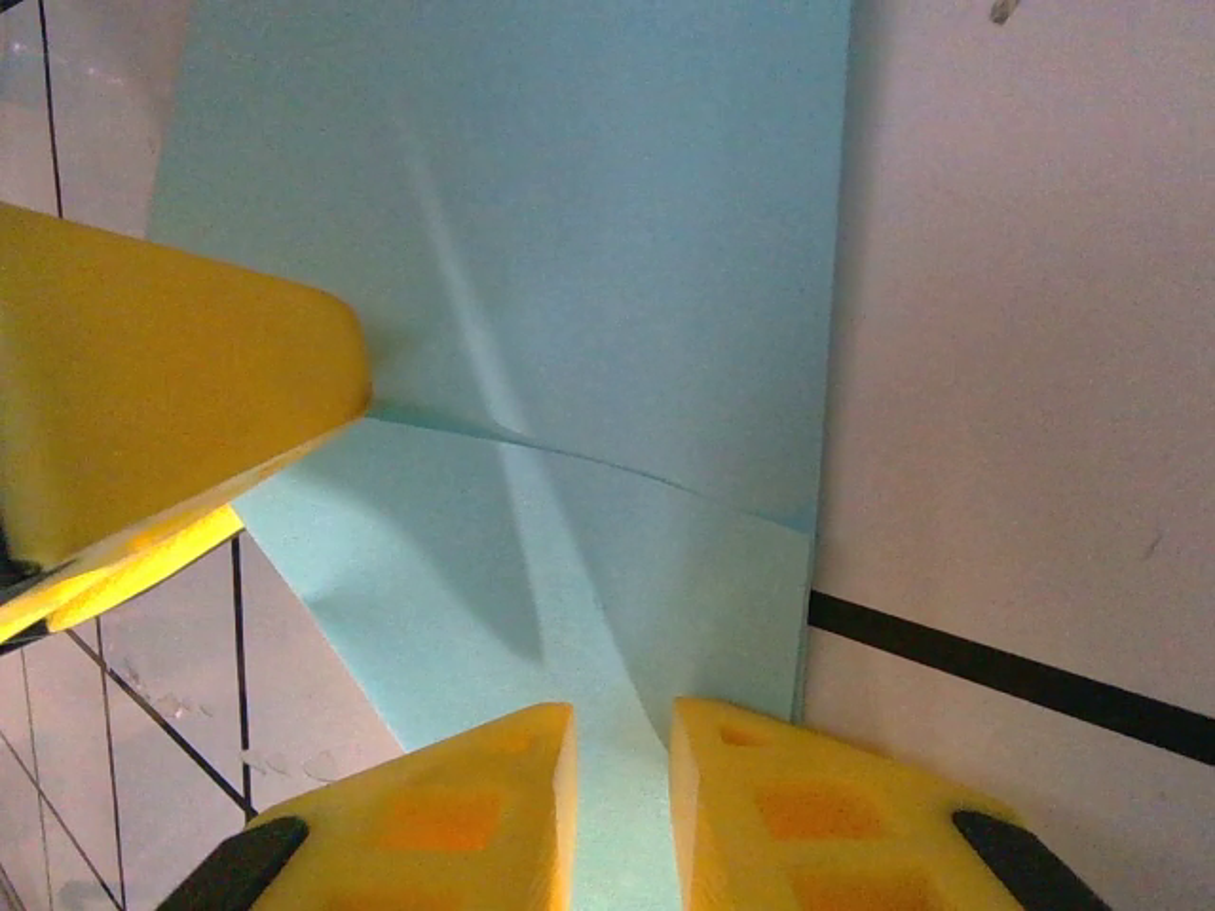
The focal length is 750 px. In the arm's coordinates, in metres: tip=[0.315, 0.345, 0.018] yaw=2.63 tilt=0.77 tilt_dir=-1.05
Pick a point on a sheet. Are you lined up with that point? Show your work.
Sheet: at (608, 230)
Going straight down, the gripper lands at: (651, 723)
Offset right in the image ≈ -0.003 m
Offset up in the image ≈ 0.063 m
Image right, in the arm's axes = (cos(yaw), sin(yaw)) = (cos(2.63), sin(2.63)) = (-0.872, 0.490)
Image up, in the arm's axes = (-sin(yaw), cos(yaw)) = (-0.490, -0.872)
Move = offset right · image right + offset up · image up = -0.003 · (-0.872, 0.490) + 0.063 · (-0.490, -0.872) = (-0.028, -0.056) m
Target = tip + move = (0.315, 0.345) + (-0.028, -0.056) = (0.287, 0.289) m
Length of the move = √((-0.028)² + (-0.056)²) = 0.063 m
Lined up (within 0.02 m)? 0.063 ≥ 0.02, so no
